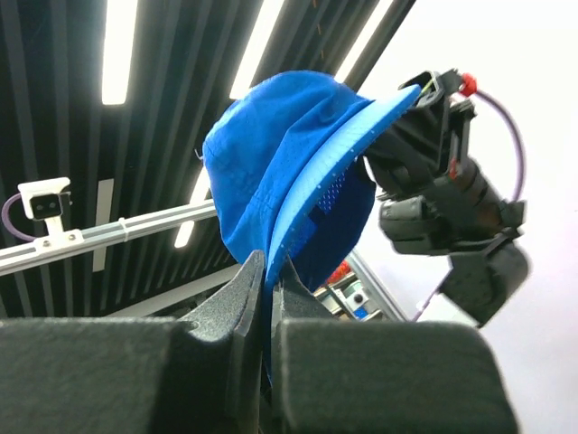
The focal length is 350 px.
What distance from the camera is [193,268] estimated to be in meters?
4.107

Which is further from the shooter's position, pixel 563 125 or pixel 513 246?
pixel 563 125

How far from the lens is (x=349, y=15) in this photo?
2305 millimetres

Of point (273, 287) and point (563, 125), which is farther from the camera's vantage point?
point (563, 125)

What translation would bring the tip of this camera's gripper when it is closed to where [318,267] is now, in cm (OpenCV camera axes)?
(2.3, 0.8, 3.4)

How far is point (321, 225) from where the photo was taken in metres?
0.188

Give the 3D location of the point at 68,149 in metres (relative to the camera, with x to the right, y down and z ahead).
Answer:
(-1.204, -0.358, 1.920)

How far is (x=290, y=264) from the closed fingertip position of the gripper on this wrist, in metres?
0.026

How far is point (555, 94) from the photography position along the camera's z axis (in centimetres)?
53.7

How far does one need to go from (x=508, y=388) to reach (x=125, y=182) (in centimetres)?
234.2

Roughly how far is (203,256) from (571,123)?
3765 millimetres

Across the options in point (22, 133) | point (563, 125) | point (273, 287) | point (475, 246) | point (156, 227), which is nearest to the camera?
point (273, 287)

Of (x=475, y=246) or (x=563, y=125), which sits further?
(x=563, y=125)

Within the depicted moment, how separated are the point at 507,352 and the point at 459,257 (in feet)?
1.574

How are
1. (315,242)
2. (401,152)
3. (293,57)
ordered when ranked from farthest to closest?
(293,57) > (401,152) > (315,242)

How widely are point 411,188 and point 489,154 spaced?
16.49 inches

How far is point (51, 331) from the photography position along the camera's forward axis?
0.033 meters

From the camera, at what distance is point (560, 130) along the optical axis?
1.783 ft

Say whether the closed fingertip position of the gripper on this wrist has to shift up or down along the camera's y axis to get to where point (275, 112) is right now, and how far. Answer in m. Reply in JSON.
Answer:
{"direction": "up", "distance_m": 0.066}

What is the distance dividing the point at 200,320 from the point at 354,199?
0.135 metres

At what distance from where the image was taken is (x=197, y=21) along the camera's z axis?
1758 millimetres

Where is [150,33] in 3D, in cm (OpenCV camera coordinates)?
(-66.1, -88.2, 169.2)

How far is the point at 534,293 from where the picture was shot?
0.621 metres

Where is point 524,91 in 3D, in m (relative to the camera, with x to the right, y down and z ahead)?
(0.387, -0.200, 0.565)

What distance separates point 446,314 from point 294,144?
0.318 metres

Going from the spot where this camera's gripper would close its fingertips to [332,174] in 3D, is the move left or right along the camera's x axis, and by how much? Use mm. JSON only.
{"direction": "right", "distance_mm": 21}

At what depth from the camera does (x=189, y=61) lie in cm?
190.5
